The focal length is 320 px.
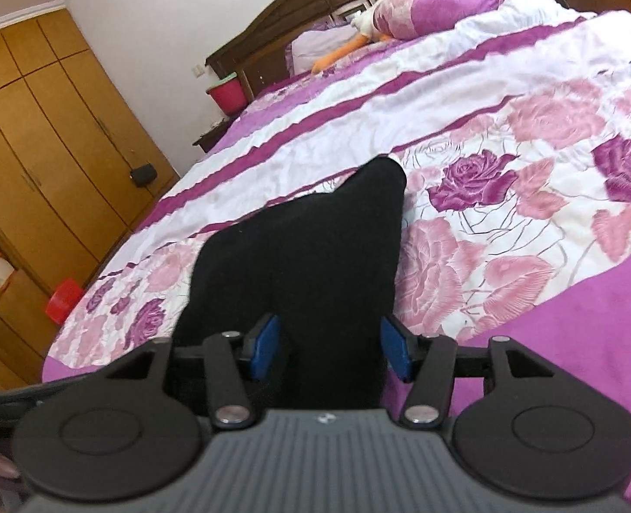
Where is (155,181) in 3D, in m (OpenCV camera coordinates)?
(-1.372, -0.627, 2.481)

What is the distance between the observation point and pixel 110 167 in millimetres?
2085

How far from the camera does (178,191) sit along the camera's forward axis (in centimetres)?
103.9

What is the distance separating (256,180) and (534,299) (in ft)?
1.62

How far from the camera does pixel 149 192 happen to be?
239.5cm

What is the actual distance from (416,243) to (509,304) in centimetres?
9.6

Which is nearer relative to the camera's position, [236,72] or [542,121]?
[542,121]

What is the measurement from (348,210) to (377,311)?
0.09 meters

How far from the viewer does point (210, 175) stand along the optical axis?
0.92 m

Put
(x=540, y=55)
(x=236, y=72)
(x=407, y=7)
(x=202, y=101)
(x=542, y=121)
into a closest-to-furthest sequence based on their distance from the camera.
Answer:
(x=542, y=121), (x=540, y=55), (x=407, y=7), (x=236, y=72), (x=202, y=101)

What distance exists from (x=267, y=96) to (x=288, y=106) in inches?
24.88

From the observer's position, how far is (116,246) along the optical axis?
202.2cm

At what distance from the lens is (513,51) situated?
40.3 cm

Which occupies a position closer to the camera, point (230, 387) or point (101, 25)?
point (230, 387)

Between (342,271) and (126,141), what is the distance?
277.9cm

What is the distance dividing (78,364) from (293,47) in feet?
6.58

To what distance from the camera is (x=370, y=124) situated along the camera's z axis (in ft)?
1.50

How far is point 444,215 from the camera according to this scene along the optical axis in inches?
9.85

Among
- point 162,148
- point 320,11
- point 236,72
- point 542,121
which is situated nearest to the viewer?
point 542,121

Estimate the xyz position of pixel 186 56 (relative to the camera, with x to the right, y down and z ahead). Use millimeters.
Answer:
(-1013, -1521, 1998)

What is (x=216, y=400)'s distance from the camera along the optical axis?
6.3 centimetres

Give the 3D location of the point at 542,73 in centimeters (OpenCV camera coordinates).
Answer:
(30.1, -24.2, 30.0)

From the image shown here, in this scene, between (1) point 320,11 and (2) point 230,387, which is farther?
(1) point 320,11
